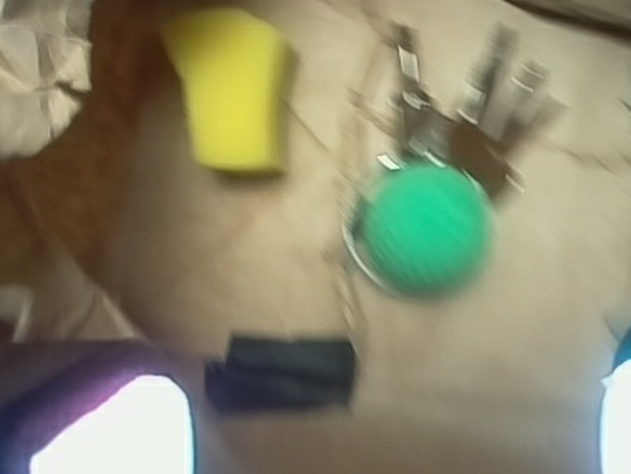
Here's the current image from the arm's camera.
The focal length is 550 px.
**Question:** How much distance separates the camera from point (x=123, y=189)?
**Answer:** 219 millimeters.

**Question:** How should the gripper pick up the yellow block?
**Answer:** Gently, by its opposite sides

**Question:** How far is the point seen at (x=429, y=229) from where the picture was taken?
**Answer:** 171 millimeters.

**Question:** Camera-to-point (x=148, y=126) range?
**Answer:** 221 millimeters.

**Question:** How far from the camera would you say point (x=32, y=118) is?
**Answer:** 124 millimeters.

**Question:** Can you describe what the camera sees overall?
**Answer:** The view is blurry and looks down on a tan surface with a yellow block, a round green object and a dark, roughly rectangular item. Some metallic pieces lie beside the green object. Bright, glowing shapes show at the lower left and right edges.

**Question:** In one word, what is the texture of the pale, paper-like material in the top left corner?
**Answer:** Crumpled

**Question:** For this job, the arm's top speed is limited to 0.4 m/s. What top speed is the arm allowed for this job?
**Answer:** 0.4 m/s

